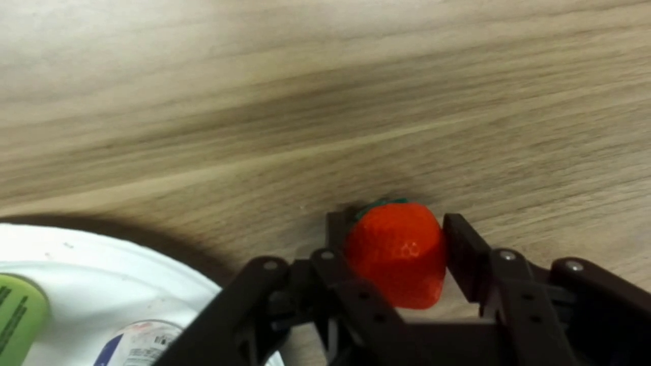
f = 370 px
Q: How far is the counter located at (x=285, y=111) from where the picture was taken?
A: Depth: 162 mm.
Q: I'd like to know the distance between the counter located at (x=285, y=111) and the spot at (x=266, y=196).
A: Around 41 mm.
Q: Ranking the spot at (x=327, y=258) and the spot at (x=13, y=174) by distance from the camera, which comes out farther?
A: the spot at (x=13, y=174)
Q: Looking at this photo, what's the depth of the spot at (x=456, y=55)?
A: It's about 163 mm away.
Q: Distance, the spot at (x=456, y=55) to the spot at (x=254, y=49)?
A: Somewhere around 87 mm.
